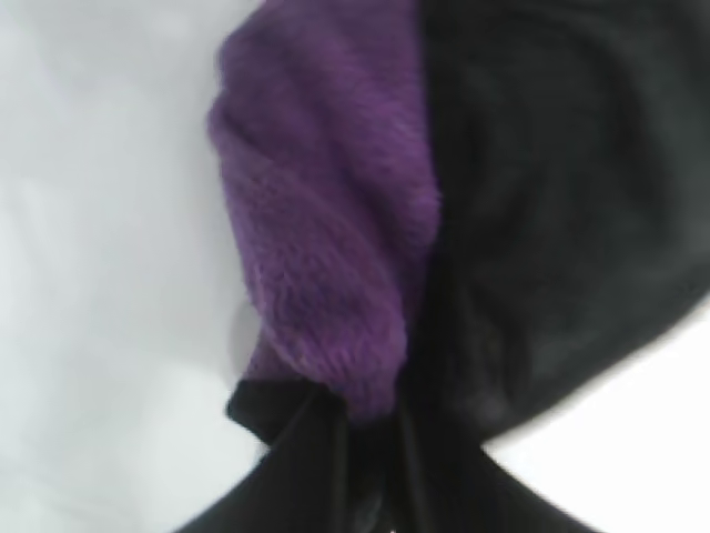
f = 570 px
I need the actual distance from the surface at (194, 120) to the surface at (127, 469), not the on-screen one. Roughly is fine. Answer: 10 cm.
Work out whether the surface at (103, 24) or the surface at (180, 506) is the more distant one. Answer: The surface at (180, 506).
How far is the surface at (127, 500) from me, looking through this camera? Roughly is fine. Answer: 16 cm.
Give the depth of the surface at (194, 120) relative to the camera. Roughly is fine. Answer: 14 cm.
the depth at the surface at (83, 478)? Roughly is fine. Answer: 16 cm.
If I'm looking through this camera, how far away is the surface at (127, 469)? Roughly is fine. Answer: 16 cm.
For the log: distance between the surface at (180, 506) and the surface at (125, 81)? Roughly is fine. Answer: 12 cm.
